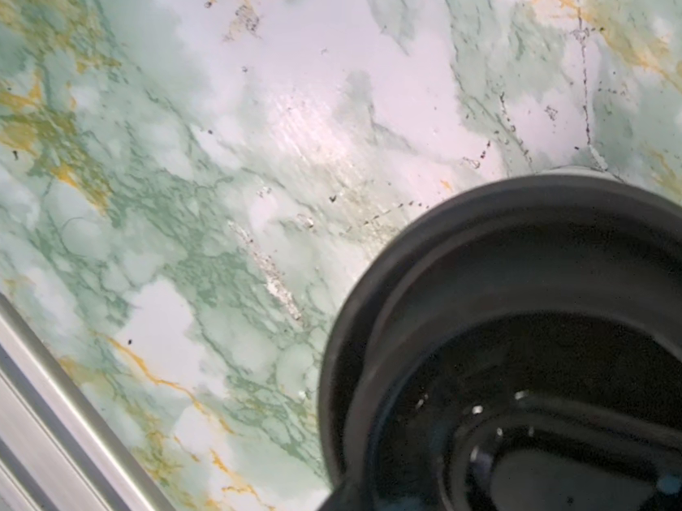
does the surface at column 494, row 171 sit closer to the lens than the surface at column 593, row 12 does
Answer: no
Along the viewing direction, how far away is the surface at column 302, row 351? [cm] Just the number.
Answer: 25.3
How far into the scene is the surface at column 79, row 367, counting from the camera? [cm] Just the number.
Answer: 29.8
Okay, the surface at column 109, row 106 versus the surface at column 38, row 444: which one's closer to the camera?
Answer: surface at column 109, row 106
camera to the surface at column 8, row 465 distance pls
[cm] Just the number.
Answer: 32.7
